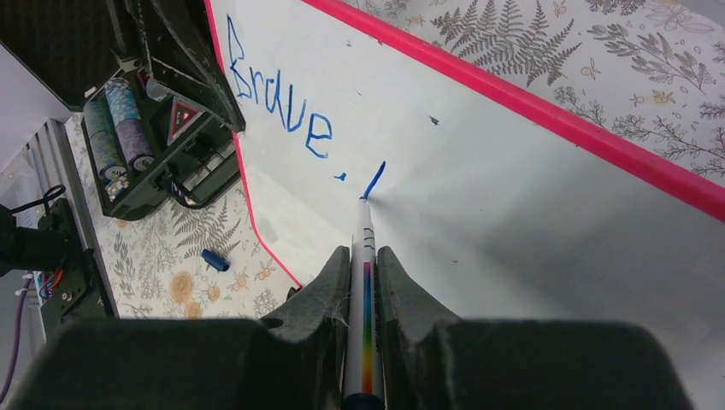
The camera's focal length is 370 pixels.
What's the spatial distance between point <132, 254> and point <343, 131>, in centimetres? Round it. Roughly 48 cm in a straight line.
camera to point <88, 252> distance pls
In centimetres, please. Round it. The depth is 57 cm.
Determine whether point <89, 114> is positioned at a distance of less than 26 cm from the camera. No
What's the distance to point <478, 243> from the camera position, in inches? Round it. The camera is 6 in from point <478, 243>.
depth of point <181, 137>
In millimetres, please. Roughly 463 mm from the viewpoint.
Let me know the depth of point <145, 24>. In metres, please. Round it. Close to 0.25 m.
